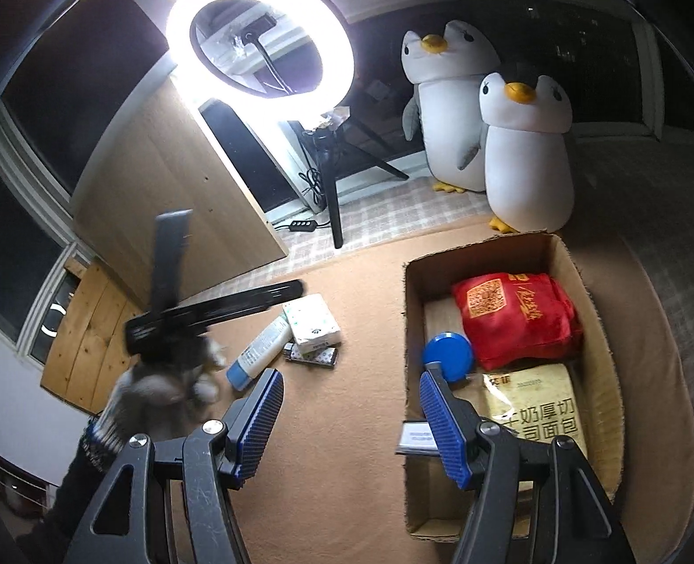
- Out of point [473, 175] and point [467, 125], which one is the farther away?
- point [473, 175]
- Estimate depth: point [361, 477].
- around 0.221 metres
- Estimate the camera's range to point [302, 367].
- around 0.336 metres
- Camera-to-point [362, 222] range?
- around 0.463 metres
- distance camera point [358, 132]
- around 0.494 metres
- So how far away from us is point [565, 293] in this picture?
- around 0.200 metres
